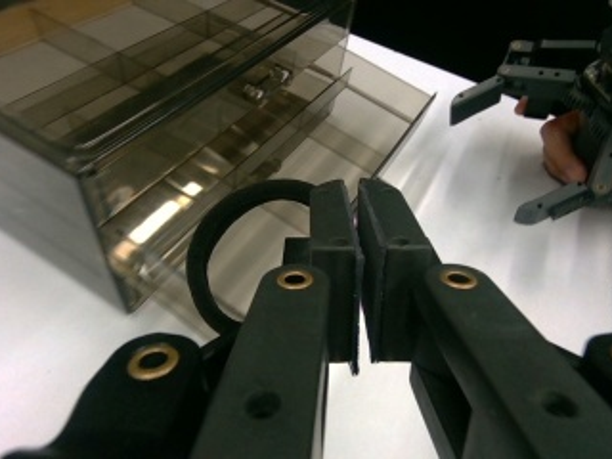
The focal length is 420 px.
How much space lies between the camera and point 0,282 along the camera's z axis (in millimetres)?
225

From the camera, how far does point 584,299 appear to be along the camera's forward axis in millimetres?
274

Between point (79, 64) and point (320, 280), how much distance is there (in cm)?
24.3

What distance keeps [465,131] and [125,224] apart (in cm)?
31.3

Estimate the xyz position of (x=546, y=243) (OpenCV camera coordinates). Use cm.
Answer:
(17.9, 1.1, 30.2)

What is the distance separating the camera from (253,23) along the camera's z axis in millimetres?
298

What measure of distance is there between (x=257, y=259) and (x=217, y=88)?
0.105 m

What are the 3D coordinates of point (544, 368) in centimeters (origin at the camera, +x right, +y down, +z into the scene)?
(3.2, 1.9, 5.4)

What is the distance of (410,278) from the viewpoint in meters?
0.084

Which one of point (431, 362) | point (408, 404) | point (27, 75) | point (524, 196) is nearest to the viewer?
point (431, 362)

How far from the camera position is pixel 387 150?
34.4cm

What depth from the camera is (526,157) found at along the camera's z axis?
0.366 metres

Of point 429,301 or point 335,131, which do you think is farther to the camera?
point 335,131

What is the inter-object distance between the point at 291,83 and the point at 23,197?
0.161 meters

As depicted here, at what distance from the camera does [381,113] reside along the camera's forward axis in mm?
344

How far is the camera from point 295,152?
1.070ft

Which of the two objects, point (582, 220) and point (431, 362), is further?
point (582, 220)

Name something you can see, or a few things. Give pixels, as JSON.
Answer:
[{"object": "black ring", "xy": [238, 245]}]
